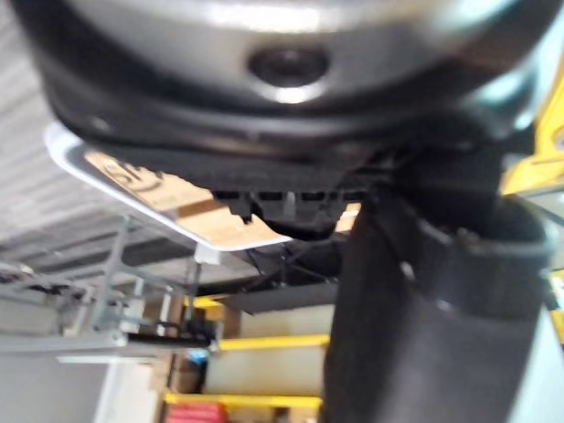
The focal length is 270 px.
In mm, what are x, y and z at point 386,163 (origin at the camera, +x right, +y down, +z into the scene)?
(21, -10, 56)

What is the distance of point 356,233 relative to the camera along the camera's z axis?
65mm

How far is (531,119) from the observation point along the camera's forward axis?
0.05 m

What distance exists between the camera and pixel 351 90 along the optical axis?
1.79 inches

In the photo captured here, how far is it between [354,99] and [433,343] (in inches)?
1.66

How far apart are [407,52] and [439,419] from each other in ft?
0.20

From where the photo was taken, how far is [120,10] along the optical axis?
0.04 meters

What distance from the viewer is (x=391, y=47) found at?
4.1 centimetres

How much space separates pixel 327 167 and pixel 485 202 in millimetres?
29

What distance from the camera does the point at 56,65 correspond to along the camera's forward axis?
0.05 m

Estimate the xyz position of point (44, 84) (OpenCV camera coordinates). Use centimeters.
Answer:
(-4.1, -2.2, 5.0)

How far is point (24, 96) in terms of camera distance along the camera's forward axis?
94.0 cm

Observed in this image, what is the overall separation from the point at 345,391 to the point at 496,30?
0.237 feet

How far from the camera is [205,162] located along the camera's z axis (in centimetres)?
5.8

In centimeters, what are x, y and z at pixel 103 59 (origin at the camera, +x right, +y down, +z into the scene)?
(-2.8, -2.3, 4.5)

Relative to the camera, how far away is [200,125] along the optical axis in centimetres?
5.0

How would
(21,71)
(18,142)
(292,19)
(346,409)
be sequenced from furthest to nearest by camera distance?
(18,142) > (21,71) > (346,409) > (292,19)

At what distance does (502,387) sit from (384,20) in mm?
59

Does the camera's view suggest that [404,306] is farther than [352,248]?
No

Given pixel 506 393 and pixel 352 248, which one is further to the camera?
pixel 352 248

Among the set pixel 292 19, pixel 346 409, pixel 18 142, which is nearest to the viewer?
pixel 292 19

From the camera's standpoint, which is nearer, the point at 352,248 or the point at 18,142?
the point at 352,248
